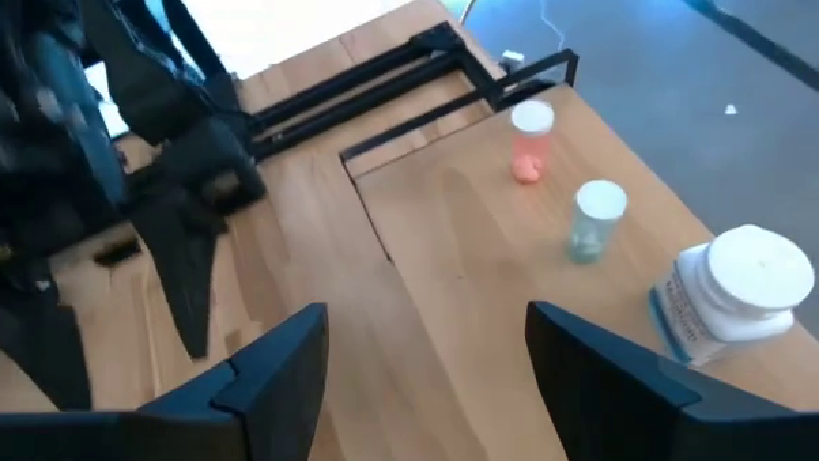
Along the tool axis, the pink bottle @ column 533, row 116 sits beyond the tool tip by 20 cm.
The Euclidean distance from the gripper fingertips to the white bottle @ column 732, row 288 is 16 cm.
The lateral shift required before the jaws line up with the pink bottle @ column 533, row 116 is 8 cm right.
